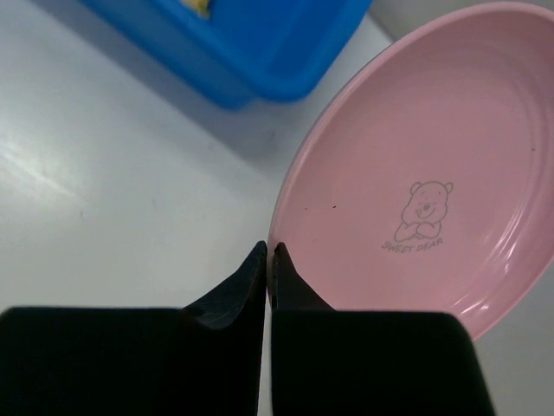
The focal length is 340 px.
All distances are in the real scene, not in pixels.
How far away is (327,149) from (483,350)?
0.376 m

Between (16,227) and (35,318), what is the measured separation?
365 mm

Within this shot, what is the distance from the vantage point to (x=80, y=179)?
346mm

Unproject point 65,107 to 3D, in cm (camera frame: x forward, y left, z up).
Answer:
(34.5, 22.5, 10.0)

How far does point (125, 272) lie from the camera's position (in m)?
0.358

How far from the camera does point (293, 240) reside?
0.518 feet

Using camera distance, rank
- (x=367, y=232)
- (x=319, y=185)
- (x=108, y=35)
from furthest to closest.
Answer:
1. (x=108, y=35)
2. (x=367, y=232)
3. (x=319, y=185)

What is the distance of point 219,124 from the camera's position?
16.60 inches

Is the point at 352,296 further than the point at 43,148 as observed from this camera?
No

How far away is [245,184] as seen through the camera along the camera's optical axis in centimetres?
42.9

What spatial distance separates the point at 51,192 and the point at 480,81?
0.371 m

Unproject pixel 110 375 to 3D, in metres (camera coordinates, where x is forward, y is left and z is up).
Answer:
(0.030, 0.016, -0.015)

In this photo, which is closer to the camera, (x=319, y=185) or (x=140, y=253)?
(x=319, y=185)

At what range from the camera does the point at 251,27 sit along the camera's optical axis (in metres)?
0.450

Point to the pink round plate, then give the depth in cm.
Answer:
(415,173), 17.2 cm

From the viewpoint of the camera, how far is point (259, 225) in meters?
0.432

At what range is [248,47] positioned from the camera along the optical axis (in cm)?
44.4

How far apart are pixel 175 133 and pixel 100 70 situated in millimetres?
100
